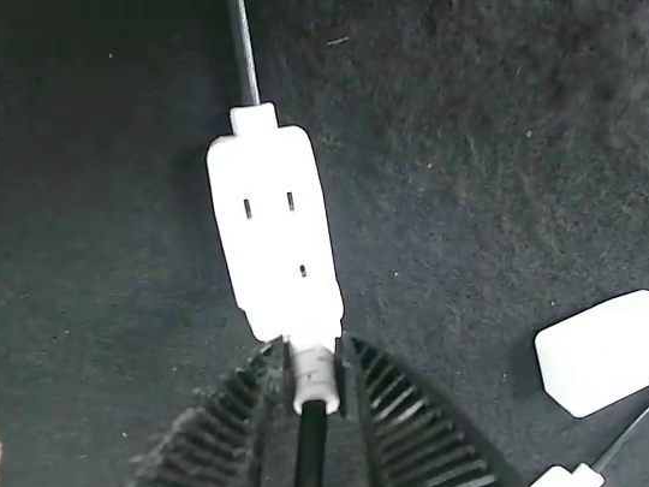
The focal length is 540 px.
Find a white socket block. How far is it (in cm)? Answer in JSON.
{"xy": [601, 355], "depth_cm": 18.9}
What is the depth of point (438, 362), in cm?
20.1
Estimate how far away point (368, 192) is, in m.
0.172
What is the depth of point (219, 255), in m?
0.171
